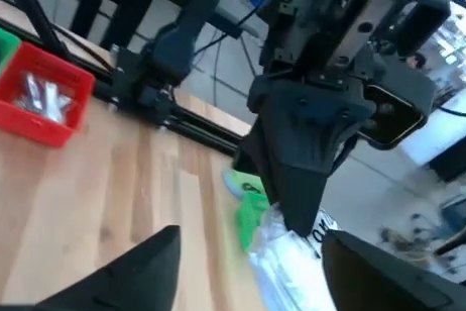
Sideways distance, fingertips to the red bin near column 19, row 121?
Left by 27.9 cm
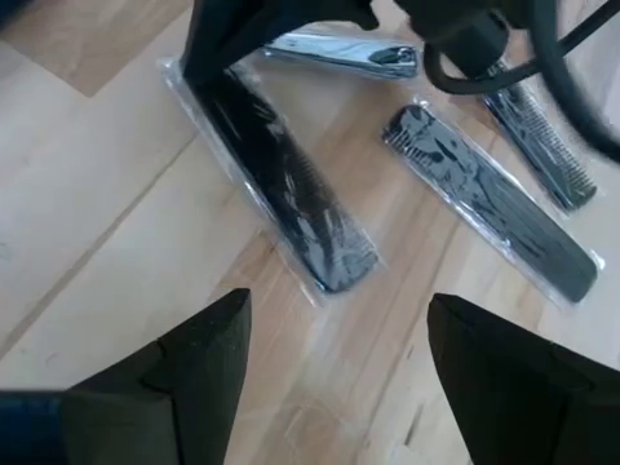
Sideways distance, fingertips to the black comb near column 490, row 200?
Right by 8.3 cm
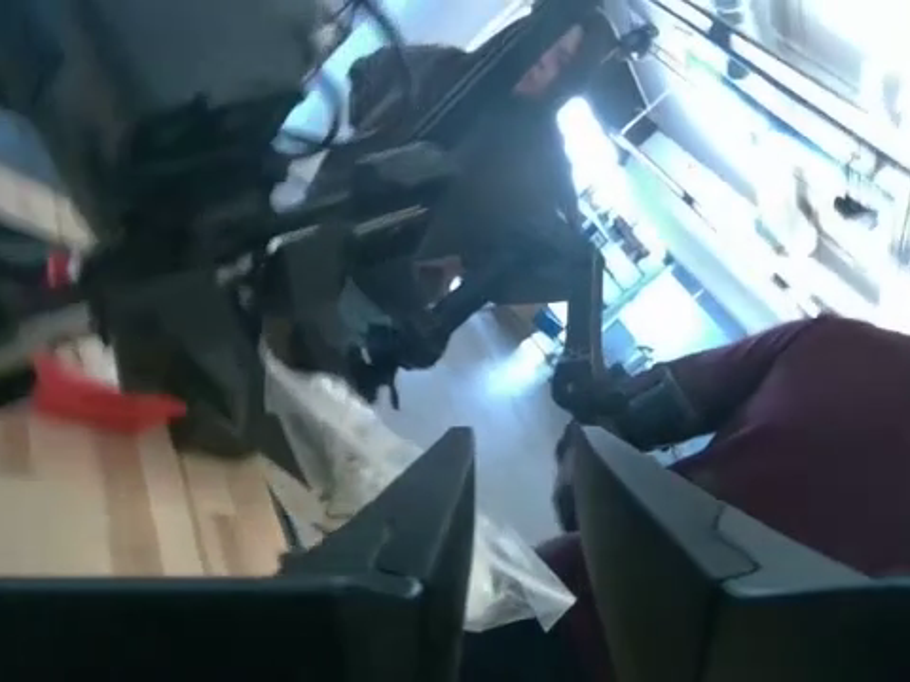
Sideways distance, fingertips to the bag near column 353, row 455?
Left by 4.8 cm
